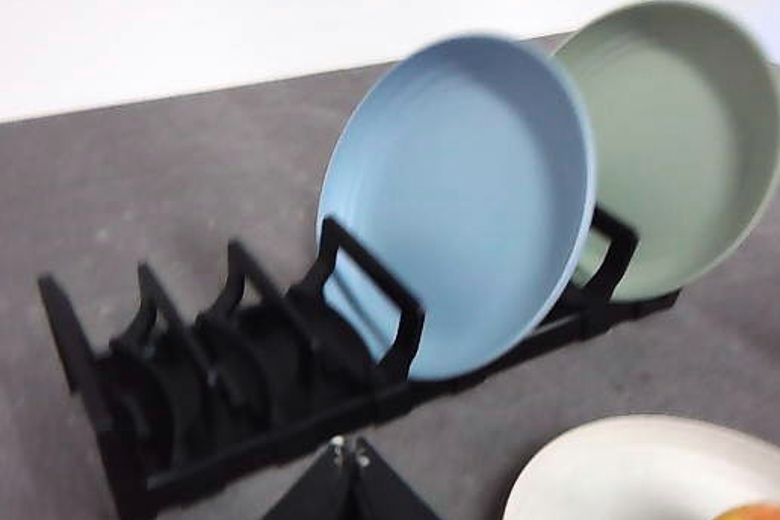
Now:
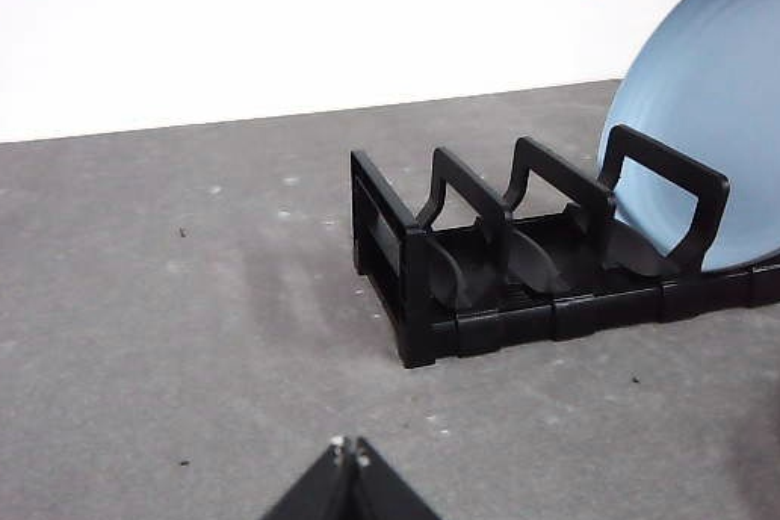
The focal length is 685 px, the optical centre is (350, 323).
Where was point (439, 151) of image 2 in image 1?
[143, 264]
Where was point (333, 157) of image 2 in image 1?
[38, 199]
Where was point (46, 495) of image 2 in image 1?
out of view
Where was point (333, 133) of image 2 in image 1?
[37, 157]
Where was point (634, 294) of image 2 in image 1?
[348, 406]
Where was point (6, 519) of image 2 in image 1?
out of view
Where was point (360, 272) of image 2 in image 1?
[72, 392]
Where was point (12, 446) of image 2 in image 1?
out of view
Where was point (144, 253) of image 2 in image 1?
out of view
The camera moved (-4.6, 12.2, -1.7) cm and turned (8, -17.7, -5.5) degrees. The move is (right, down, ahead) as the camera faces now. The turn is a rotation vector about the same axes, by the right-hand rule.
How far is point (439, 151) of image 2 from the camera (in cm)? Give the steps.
Same point in image 1: (143, 264)
Lens distortion: small
With the camera's turn undone = (143, 264) rotated by (-8, 17.7, 5.5) degrees = (363, 352)
Parallax in y = 352 - 151 = 201 px
Pixels from centre = 352 - 323 = 29 px
Depth = (focal length * move down - pixels from centre * move ahead) / parallax = (685 * 12.2 - 29 * (-1.7)) / 201 = (8357 - (-49.3)) / 201 = 8406.3 / 201 = 41.8 cm
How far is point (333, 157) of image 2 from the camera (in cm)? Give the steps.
Same point in image 1: (38, 199)
Lens distortion: small
With the camera's turn undone = (38, 199) rotated by (-8, 17.7, 5.5) degrees = (279, 286)
Parallax in y = 286 - 157 = 129 px
Pixels from centre = 286 - 323 = -37 px
Depth = (focal length * move down - pixels from centre * move ahead) / parallax = (685 * 12.2 - (-37) * (-1.7)) / 129 = (8357 - 62.9) / 129 = 8294.1 / 129 = 64.3 cm
